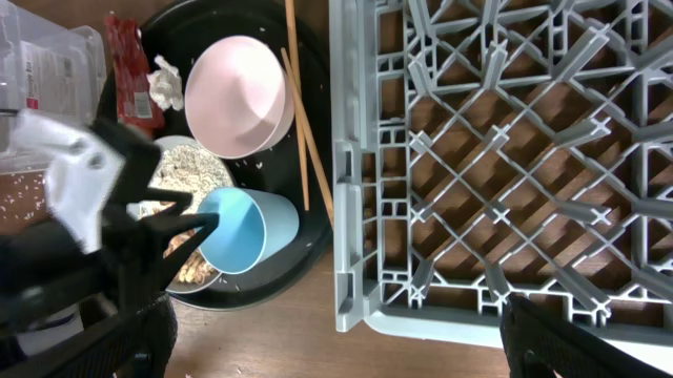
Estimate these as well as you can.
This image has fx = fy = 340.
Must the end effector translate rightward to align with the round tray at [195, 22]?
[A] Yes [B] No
[B]
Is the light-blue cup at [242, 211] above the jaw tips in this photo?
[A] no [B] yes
[B]
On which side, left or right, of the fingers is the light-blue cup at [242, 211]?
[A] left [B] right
[A]
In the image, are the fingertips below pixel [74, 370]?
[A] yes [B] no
[B]
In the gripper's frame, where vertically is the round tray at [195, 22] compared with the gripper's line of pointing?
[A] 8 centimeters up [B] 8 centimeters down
[A]
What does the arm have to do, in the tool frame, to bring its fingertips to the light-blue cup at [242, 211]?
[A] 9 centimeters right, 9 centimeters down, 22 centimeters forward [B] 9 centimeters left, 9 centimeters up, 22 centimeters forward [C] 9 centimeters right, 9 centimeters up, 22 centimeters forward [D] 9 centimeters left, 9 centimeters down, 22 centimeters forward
[D]
